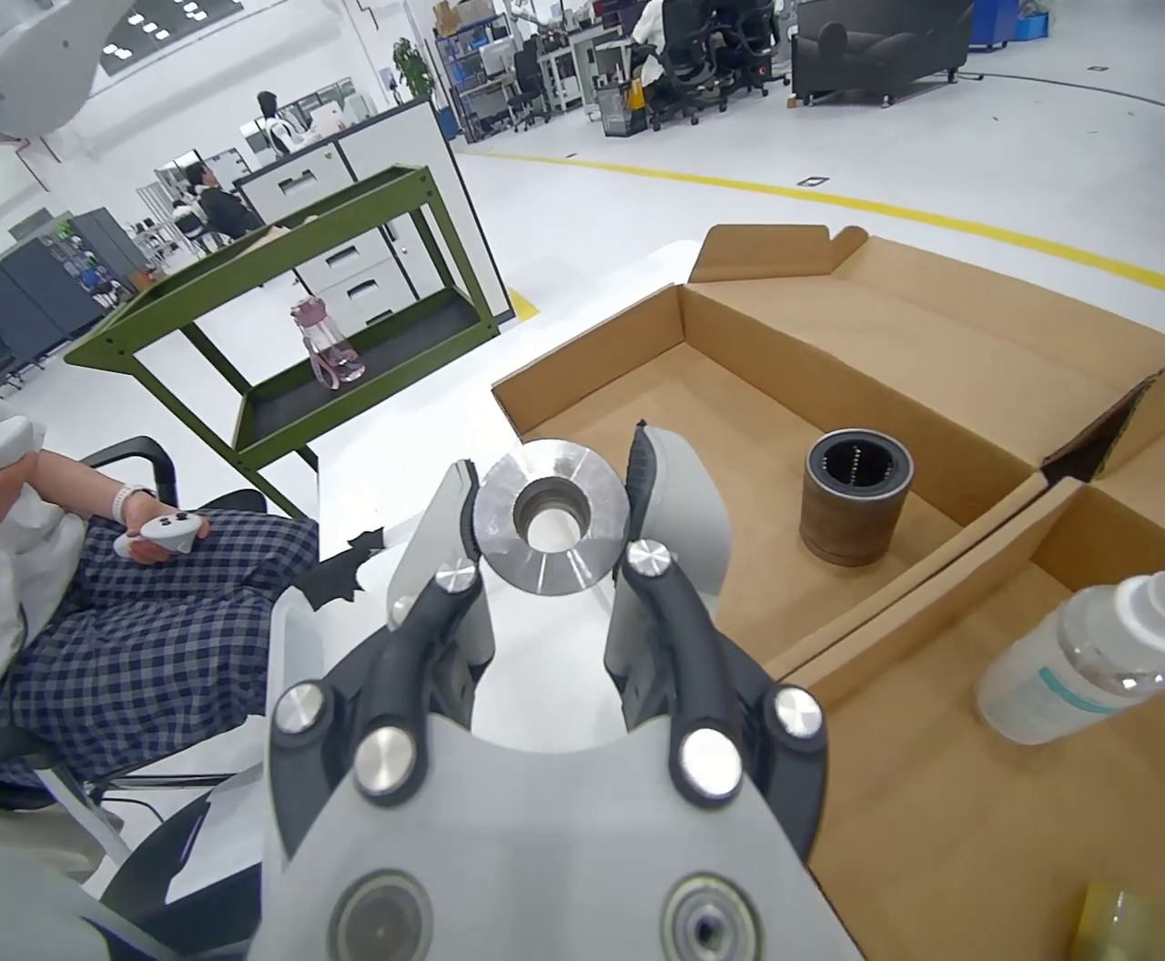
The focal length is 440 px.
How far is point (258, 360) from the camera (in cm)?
264.8
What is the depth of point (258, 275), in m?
0.764
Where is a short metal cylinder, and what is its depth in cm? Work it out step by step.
Location: (843, 535)
Edges: (804, 481), (900, 513)
Span in pixels = √((900 − 804)² + (513 − 481)²) = 101 px
Real span ≈ 5.2 cm
Distance from the camera = focal length × real span ÷ span in pixels = 440 × 5.2 ÷ 101 = 22.7 cm
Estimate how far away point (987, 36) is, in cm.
278.7
